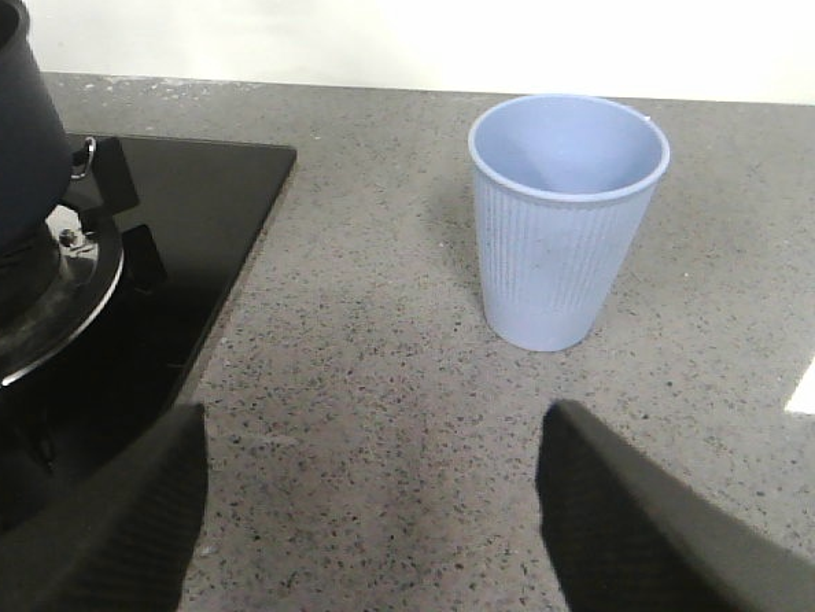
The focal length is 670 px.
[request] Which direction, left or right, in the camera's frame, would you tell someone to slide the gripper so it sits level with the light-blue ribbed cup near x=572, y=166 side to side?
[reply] right
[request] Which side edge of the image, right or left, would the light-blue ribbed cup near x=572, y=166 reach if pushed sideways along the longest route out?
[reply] left
